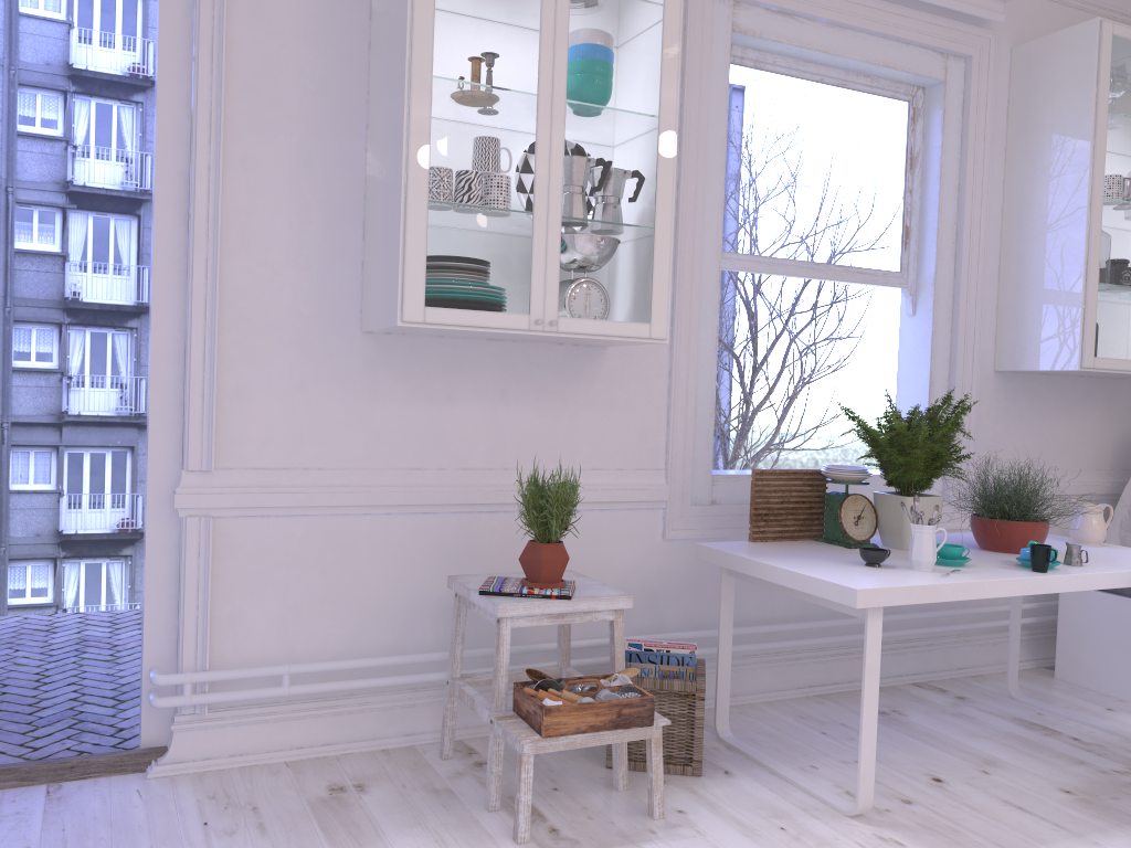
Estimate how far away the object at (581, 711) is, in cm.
249.3
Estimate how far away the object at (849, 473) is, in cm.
319.9
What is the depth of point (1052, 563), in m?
2.87
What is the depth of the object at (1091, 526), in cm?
343.5
